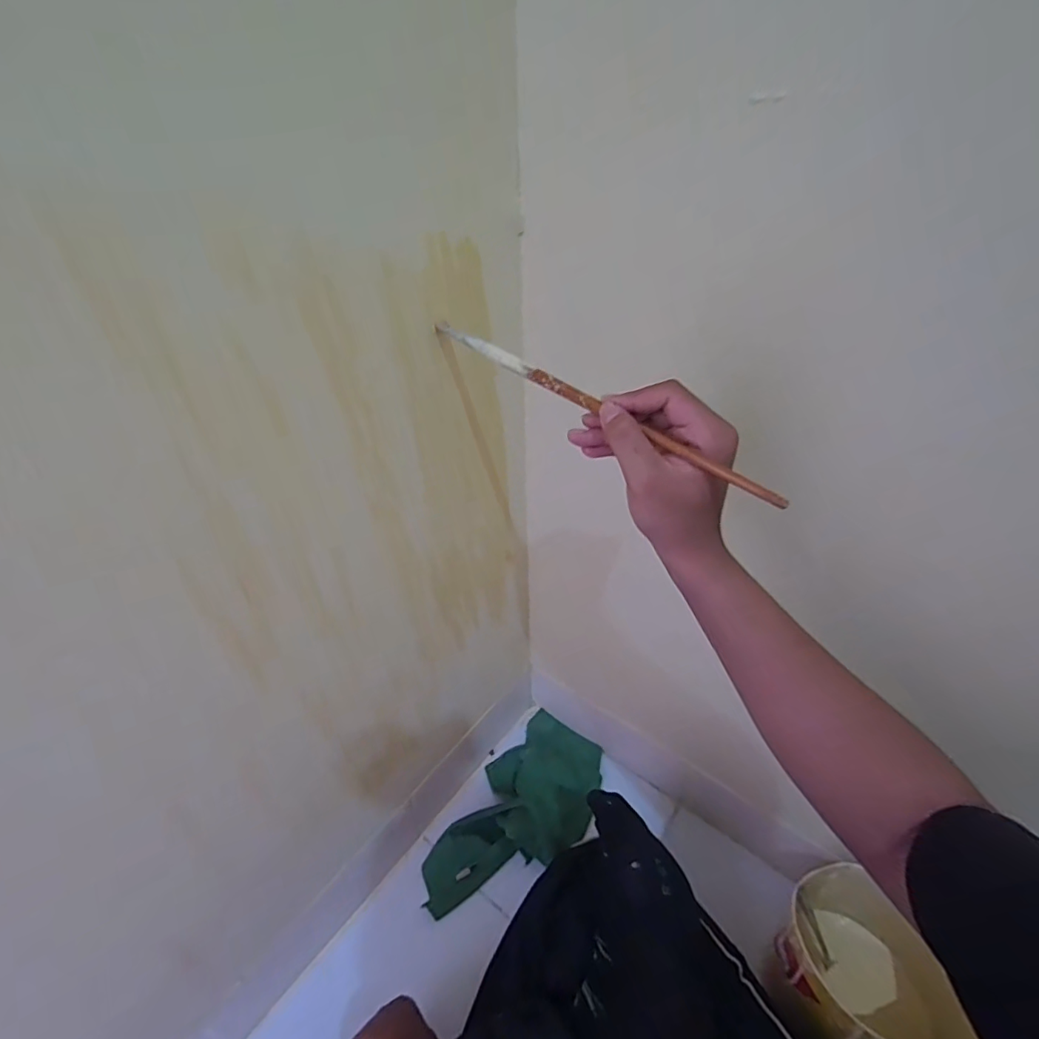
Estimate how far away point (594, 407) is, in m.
0.36
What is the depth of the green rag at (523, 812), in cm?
72.4
